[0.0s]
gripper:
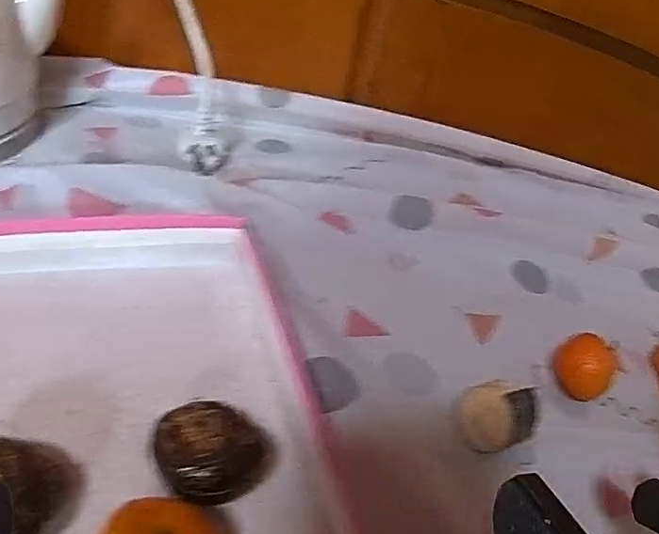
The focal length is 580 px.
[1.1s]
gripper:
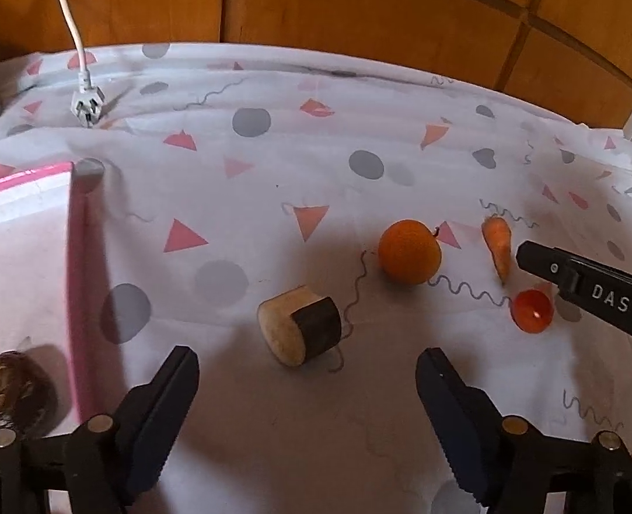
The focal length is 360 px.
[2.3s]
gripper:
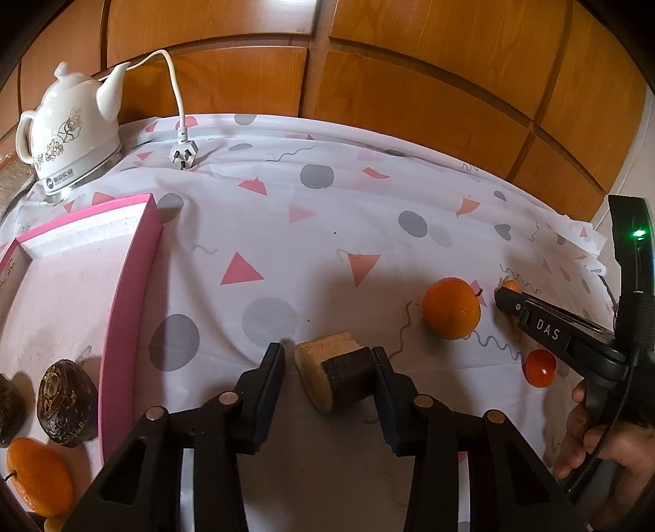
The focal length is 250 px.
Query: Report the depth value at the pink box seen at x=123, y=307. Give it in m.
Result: 0.089
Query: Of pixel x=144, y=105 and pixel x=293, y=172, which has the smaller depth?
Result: pixel x=293, y=172
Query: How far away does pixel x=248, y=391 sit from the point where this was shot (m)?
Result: 0.080
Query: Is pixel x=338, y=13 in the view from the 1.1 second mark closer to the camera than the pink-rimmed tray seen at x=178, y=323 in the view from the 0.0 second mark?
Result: no
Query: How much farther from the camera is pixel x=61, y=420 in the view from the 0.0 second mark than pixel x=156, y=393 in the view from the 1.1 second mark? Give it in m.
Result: 0.128
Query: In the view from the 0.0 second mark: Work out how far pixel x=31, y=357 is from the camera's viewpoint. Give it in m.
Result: 0.233
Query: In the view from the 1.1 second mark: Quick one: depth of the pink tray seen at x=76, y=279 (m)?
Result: 0.142
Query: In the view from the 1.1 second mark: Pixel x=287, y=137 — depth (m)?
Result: 0.277
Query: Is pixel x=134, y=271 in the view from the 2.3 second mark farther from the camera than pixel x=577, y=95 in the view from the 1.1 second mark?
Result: no
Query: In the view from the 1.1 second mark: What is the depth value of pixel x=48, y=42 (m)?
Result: 0.283
